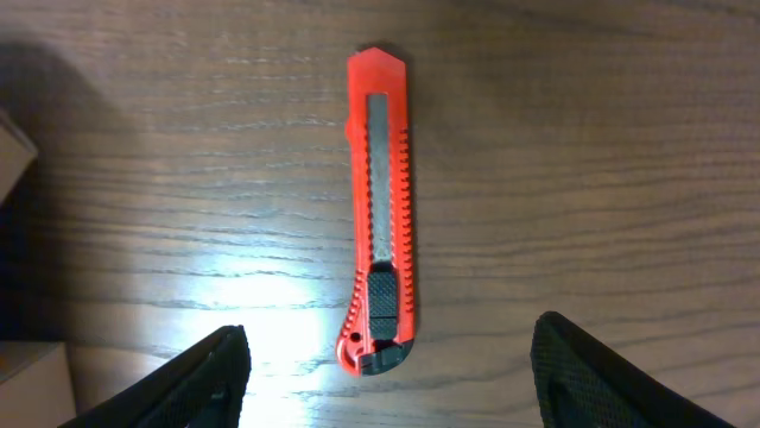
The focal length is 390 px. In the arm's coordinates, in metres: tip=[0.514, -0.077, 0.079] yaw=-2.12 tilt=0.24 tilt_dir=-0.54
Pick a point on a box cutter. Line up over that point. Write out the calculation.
Box cutter: pixel (375, 339)
Where the gripper would land: (377, 255)
Gap right in the picture: about 0.000 m
Gap up in the picture: about -0.042 m
Picture right, in the arm's axes = (cos(yaw), sin(yaw)) = (cos(-2.12), sin(-2.12)) = (-0.522, -0.853)
Picture up, in the arm's axes = (-sin(yaw), cos(yaw)) = (0.853, -0.522)
Move = gap right * picture right + gap up * picture up = 0.000 * (-0.522, -0.853) + (-0.042) * (0.853, -0.522) = (-0.036, 0.022) m
Goal = tip + move = (0.514, -0.077) + (-0.036, 0.022) = (0.478, -0.055) m
Length of the move = sqrt((-0.036)^2 + 0.022^2) = 0.042 m
Lined up to begin with (within 0.02 m)? 0.042 >= 0.02, so no
